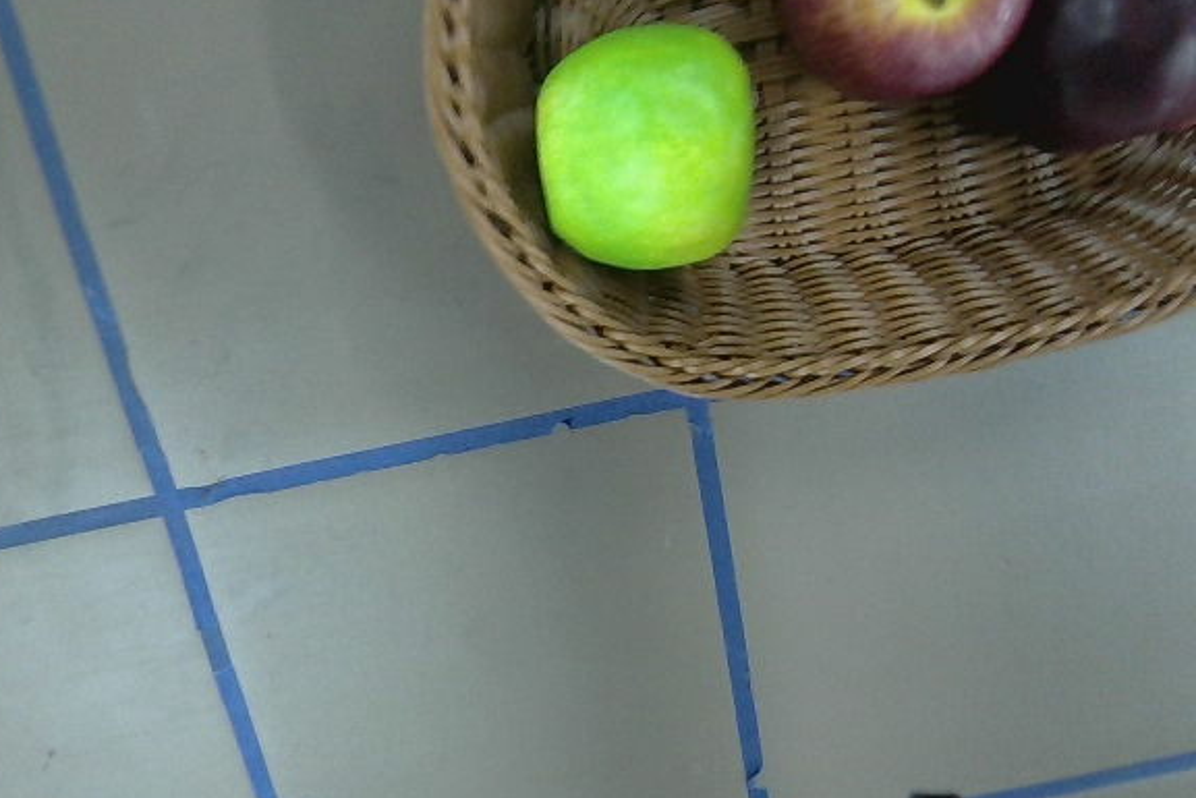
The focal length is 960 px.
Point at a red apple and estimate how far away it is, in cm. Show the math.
Location: (894, 38)
Opposite edges: (790, 38), (1014, 38)
Size in the image = 1014 − 790 = 224 px
True size ≈ 7.1 cm
Depth = focal length × true size ÷ size in the image = 960 × 7.1 ÷ 224 = 30.4 cm
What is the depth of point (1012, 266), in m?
0.377
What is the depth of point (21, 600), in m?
0.435
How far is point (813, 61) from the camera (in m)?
0.327
